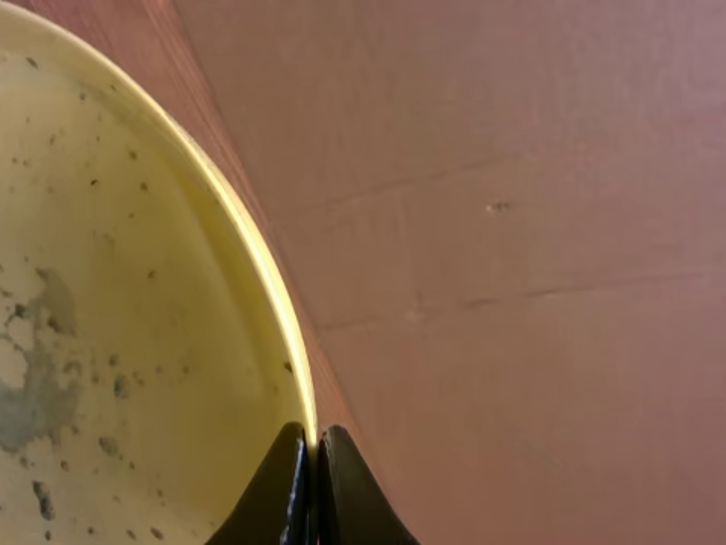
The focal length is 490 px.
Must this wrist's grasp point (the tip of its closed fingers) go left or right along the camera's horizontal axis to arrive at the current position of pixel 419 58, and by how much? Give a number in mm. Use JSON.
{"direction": "right", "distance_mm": 57}

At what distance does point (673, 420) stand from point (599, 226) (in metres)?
0.223

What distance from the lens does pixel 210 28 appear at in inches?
17.86

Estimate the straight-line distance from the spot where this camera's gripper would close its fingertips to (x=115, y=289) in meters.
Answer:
0.065

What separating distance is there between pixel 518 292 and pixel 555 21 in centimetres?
23.8

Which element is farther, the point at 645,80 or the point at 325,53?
the point at 325,53

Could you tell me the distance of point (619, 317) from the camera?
1.571ft

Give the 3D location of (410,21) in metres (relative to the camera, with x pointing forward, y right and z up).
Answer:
(0.406, 0.038, 0.205)

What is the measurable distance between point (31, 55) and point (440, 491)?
0.689m

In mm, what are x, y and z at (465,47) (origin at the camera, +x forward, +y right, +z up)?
(404, 81, 181)

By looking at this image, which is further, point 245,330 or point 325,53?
point 325,53

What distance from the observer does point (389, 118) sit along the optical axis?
450 millimetres

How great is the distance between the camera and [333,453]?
3.06 inches

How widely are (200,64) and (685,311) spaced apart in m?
0.497

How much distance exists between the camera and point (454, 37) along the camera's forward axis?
403 millimetres

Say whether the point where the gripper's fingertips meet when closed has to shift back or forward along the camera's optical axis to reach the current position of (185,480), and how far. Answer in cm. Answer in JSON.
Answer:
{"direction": "forward", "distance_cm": 2.3}

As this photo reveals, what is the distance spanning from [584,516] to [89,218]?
0.673 metres

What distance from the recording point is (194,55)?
1.484ft

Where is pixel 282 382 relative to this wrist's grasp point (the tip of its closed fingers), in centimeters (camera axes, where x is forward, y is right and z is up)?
(1.2, -0.8, 1.0)

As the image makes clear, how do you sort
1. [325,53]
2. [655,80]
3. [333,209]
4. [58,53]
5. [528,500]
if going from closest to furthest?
[58,53] < [655,80] < [325,53] < [333,209] < [528,500]

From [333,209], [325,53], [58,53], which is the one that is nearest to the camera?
[58,53]

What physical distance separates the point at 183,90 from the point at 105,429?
1.257ft

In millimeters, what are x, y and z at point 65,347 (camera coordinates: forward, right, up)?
(124, -80, -20)

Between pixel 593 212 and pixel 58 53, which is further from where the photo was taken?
pixel 593 212

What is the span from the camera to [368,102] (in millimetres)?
448

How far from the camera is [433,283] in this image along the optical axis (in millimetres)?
521

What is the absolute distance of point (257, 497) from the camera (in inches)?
2.50
